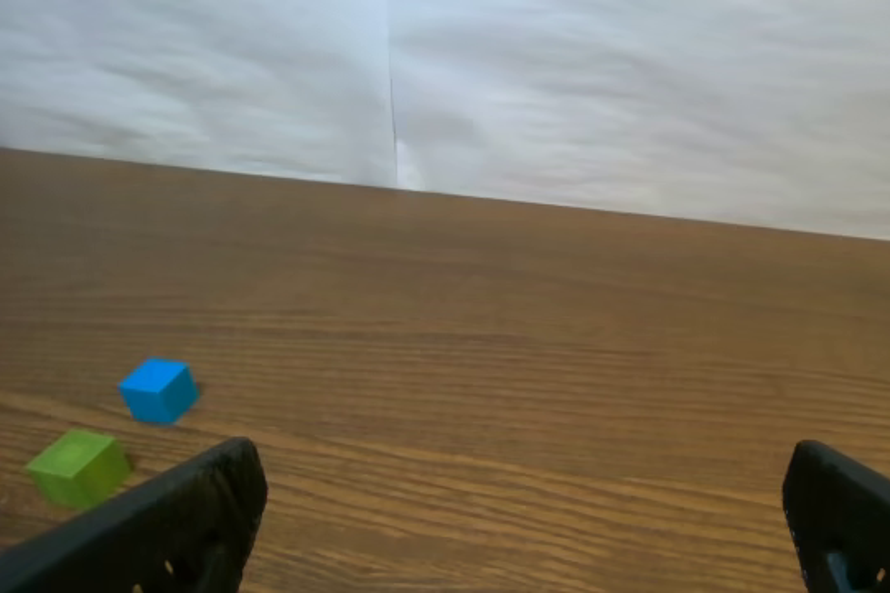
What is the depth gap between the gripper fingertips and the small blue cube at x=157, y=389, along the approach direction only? ~0.174 metres
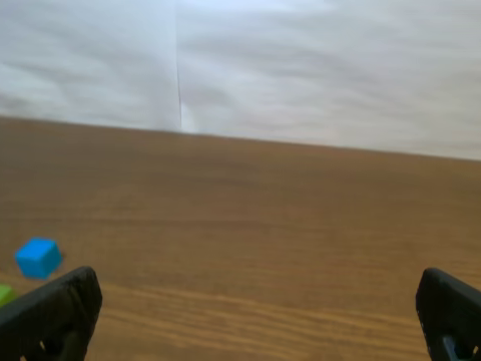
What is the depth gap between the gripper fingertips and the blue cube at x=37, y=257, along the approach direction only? ~0.169 metres
